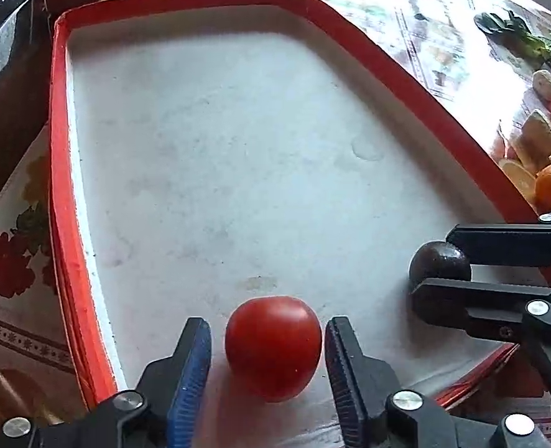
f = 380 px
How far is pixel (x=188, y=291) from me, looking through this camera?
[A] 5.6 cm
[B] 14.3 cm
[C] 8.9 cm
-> B
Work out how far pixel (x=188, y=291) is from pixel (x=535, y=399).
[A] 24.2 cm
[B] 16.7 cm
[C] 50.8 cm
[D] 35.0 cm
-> B
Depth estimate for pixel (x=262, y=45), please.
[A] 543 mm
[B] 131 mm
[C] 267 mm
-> C
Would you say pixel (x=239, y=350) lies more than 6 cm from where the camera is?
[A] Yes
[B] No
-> A
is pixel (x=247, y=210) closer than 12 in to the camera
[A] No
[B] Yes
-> B
